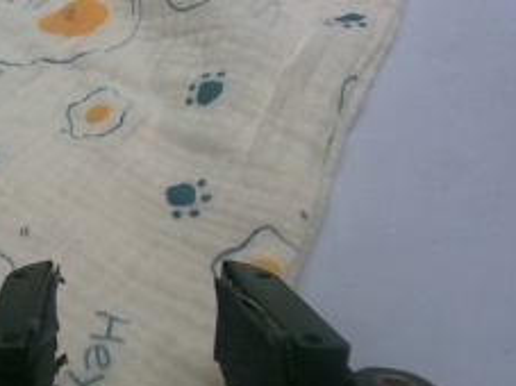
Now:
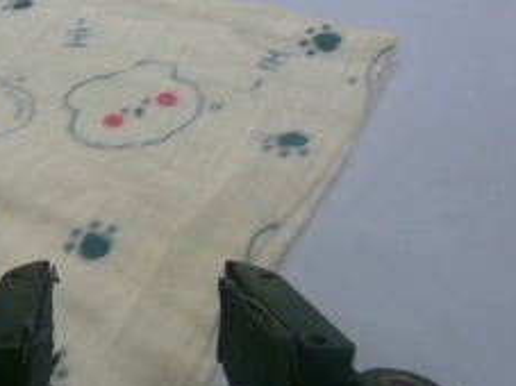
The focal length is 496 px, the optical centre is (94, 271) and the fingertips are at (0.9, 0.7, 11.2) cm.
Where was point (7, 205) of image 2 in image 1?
[138, 82]
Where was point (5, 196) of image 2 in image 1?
[135, 75]
